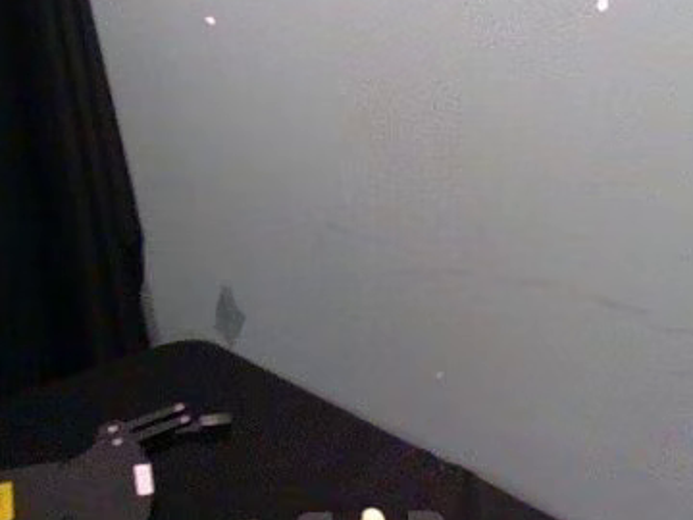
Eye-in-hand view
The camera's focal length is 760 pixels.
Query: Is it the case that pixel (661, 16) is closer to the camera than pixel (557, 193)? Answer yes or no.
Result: Yes
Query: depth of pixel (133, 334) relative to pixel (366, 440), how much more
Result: 0.382 m
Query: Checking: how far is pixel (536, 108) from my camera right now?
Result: 0.498 m
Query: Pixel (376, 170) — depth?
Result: 0.633 m
